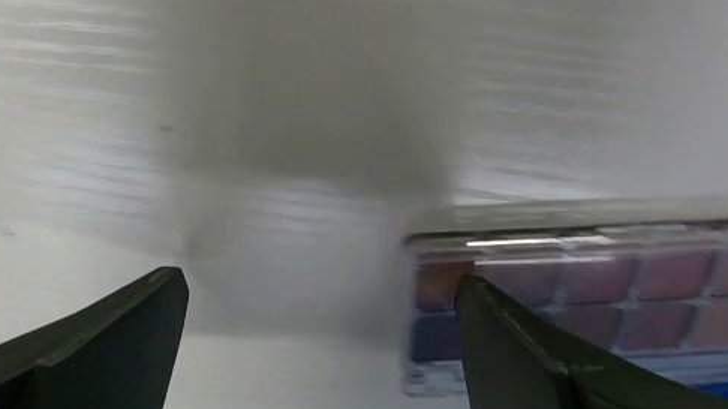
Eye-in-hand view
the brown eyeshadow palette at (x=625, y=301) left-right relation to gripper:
right
